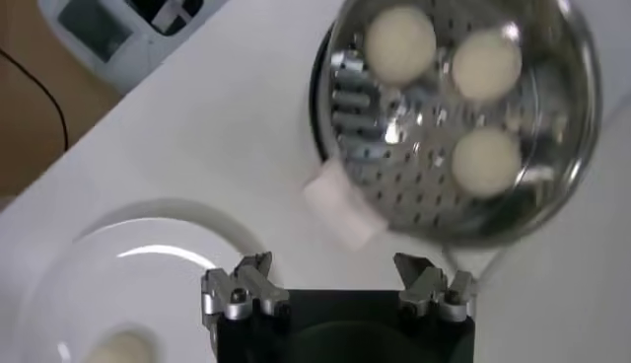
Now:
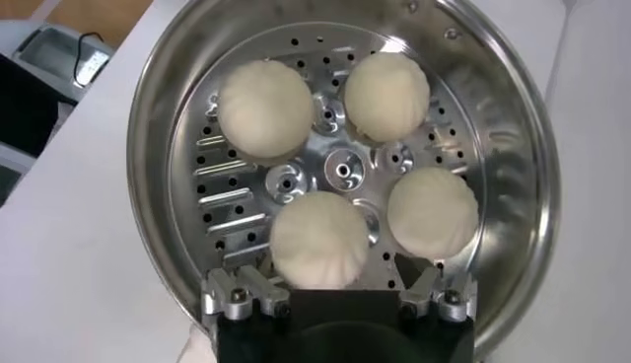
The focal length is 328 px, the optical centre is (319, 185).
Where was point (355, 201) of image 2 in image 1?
[436, 133]
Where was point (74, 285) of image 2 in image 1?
[203, 130]
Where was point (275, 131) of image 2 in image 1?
[404, 64]
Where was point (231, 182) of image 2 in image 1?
[357, 90]
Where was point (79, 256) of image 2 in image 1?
[211, 111]
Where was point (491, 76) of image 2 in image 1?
[571, 77]
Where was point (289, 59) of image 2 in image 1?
[425, 13]
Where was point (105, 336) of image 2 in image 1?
[214, 173]
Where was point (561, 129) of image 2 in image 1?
[608, 147]
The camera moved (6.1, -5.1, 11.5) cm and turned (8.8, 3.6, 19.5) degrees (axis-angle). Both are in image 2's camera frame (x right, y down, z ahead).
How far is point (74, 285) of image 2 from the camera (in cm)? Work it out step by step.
Same point in image 1: (203, 130)
Lens distortion: small
Corrected for the turn = (203, 130) rotated by (-8.8, -3.6, -19.5) degrees = (177, 225)
Shift in x = 177 − 74 = 103 px
Pixels from centre = 177 − 319 = -142 px
Depth = (focal length × move right − pixels from centre × move ahead) / shift = (328 × 6.1 − (-142) × 11.5) / 103 = (2000.8 − (-1633)) / 103 = 3633.8 / 103 = 35.3 cm
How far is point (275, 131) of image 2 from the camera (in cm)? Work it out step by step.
Same point in image 1: (404, 64)
Lens distortion: small
Corrected for the turn = (404, 64) rotated by (-8.8, -3.6, -19.5) degrees = (345, 102)
Shift in x = 345 − 275 = 70 px
Pixels from centre = 345 − 319 = 26 px
Depth = (focal length × move right − pixels from centre × move ahead) / shift = (328 × 6.1 − 26 × 11.5) / 70 = (2000.8 − 299) / 70 = 1701.8 / 70 = 24.3 cm
